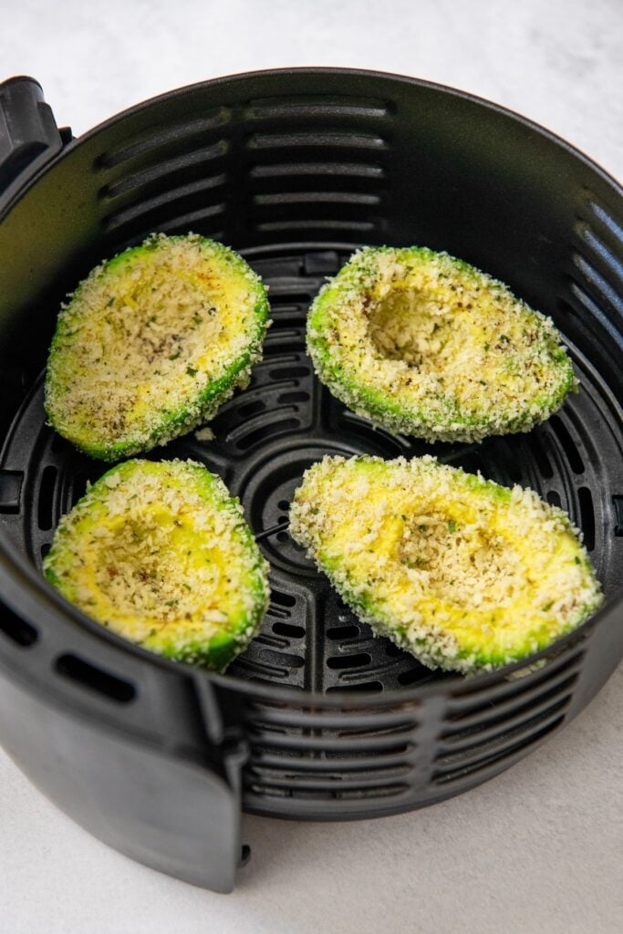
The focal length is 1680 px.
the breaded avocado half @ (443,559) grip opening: 2.3 inches
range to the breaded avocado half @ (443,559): 21.1 inches
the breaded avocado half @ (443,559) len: 3.9 inches
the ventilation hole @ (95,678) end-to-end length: 1.0 inches
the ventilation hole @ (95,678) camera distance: 19.2 inches
